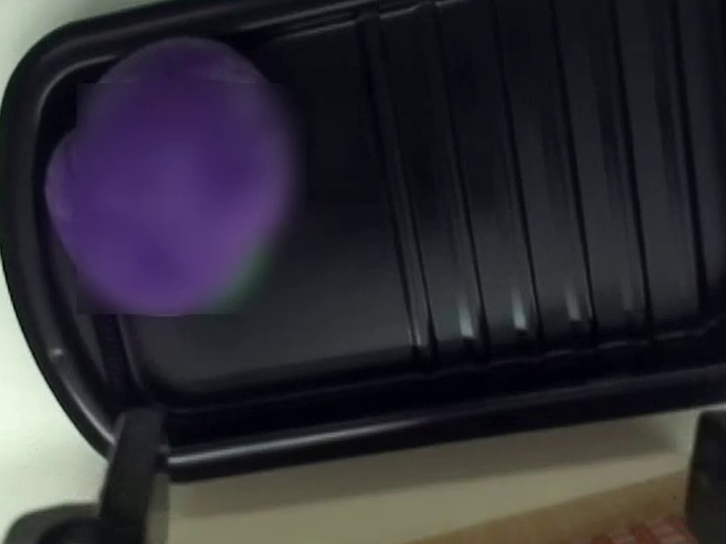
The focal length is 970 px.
Query: depth of the surface at x=130, y=197
(in centimetres)
Result: 26.0
Query: Give me the range from the camera to the black tray at x=549, y=172. (in centimetres)
Result: 32.4
Query: In three-dimensional space, how far apart are the black tray at x=549, y=172 and the surface at x=466, y=505? (in centimetres)
Result: 12.0
